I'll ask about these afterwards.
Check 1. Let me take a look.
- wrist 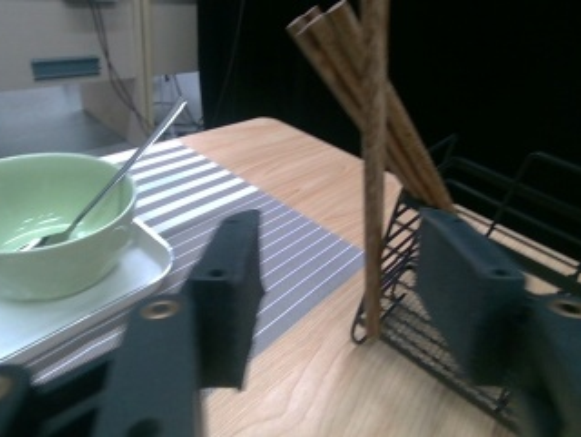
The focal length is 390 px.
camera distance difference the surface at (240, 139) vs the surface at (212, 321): 46.8 centimeters.
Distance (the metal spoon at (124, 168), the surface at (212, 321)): 25.7 centimeters.
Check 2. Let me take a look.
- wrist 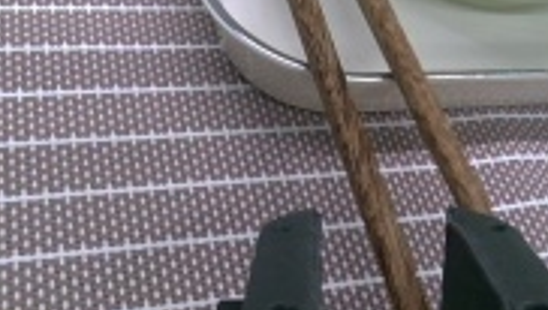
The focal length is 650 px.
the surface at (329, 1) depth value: 16.8 centimeters.
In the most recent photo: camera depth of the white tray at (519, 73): 14.1 centimeters.
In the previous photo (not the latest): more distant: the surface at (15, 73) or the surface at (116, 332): The surface at (15, 73).
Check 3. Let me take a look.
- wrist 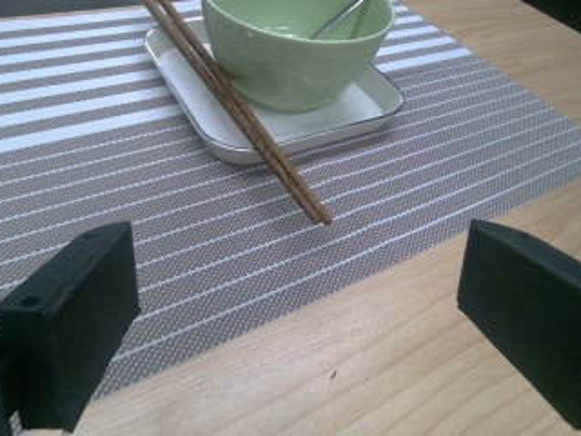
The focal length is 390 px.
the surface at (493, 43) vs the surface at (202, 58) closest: The surface at (202, 58).
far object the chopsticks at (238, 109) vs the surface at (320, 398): The chopsticks at (238, 109).
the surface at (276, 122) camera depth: 26.1 centimeters.
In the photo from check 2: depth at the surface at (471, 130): 15.3 centimeters.
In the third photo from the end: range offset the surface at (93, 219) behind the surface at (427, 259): 21.7 centimeters.
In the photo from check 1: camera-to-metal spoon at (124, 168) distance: 30.1 centimeters.
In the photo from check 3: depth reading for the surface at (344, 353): 17.6 centimeters.
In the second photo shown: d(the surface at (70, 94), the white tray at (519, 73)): 9.5 centimeters.
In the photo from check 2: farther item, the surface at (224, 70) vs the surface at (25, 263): The surface at (224, 70).
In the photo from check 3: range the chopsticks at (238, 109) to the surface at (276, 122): 3.5 centimeters.
